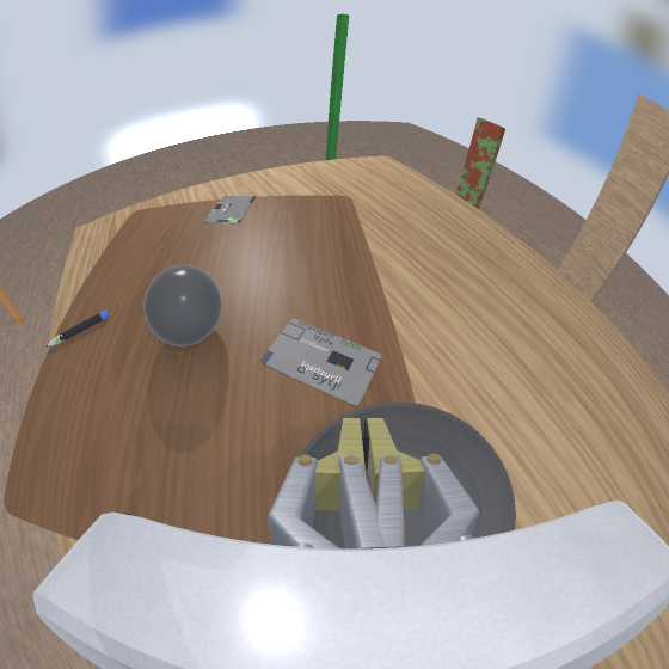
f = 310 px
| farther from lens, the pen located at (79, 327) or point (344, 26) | point (344, 26) |
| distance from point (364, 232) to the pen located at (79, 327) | 35.3 cm |
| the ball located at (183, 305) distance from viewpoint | 20.1 cm |
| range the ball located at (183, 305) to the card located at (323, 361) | 11.7 cm |
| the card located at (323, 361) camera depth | 24.5 cm |
